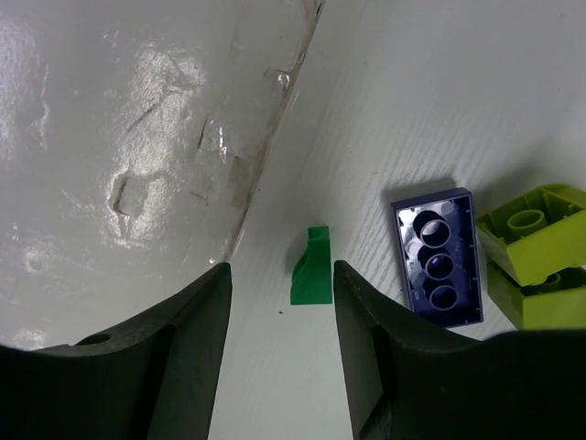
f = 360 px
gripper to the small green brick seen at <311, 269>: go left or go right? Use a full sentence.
From the hand's current position, the small green brick seen at <311, 269> is to the right.
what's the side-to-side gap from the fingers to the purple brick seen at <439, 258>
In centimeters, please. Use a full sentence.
For the fingers to line up with the purple brick seen at <439, 258>, the hand should shift 6.9 cm right.
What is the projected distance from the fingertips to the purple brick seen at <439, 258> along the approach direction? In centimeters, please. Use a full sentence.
Depth-wise, along the approach, the purple brick seen at <439, 258> lies in front of the fingers by 0.8 cm.
